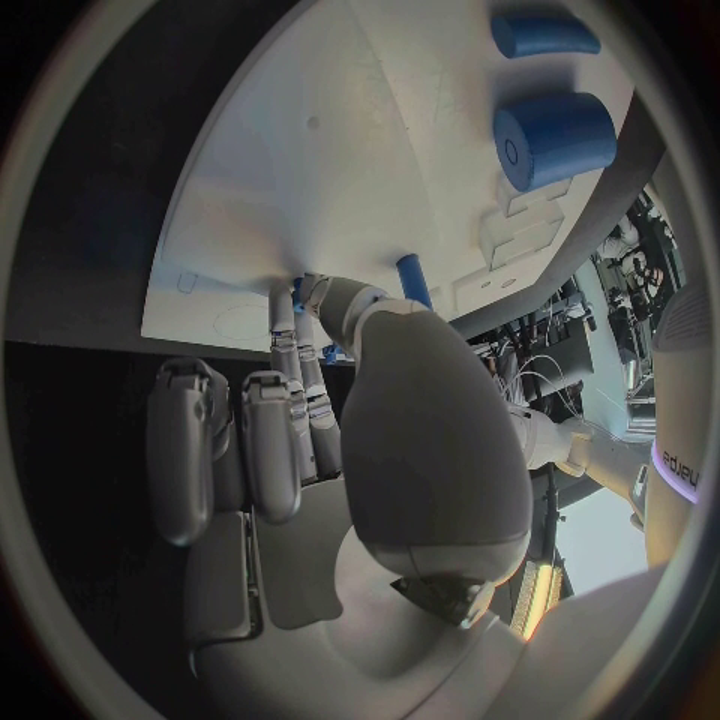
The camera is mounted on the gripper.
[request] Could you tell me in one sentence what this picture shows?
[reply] A grey robotic hand reaches toward a pale board with blue pieces on it, seen through a round, wide-angle view with cluttered equipment in the background.
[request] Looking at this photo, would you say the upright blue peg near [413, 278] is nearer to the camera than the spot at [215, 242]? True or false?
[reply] False
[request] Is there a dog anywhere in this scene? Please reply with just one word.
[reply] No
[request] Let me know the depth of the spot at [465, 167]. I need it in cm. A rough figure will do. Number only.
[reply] 8
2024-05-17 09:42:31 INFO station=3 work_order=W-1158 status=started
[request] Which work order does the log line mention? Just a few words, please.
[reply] W-1158
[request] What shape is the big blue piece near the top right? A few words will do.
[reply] Roughly a cylinder
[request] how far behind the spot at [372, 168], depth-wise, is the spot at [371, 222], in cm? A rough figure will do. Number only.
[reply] 3
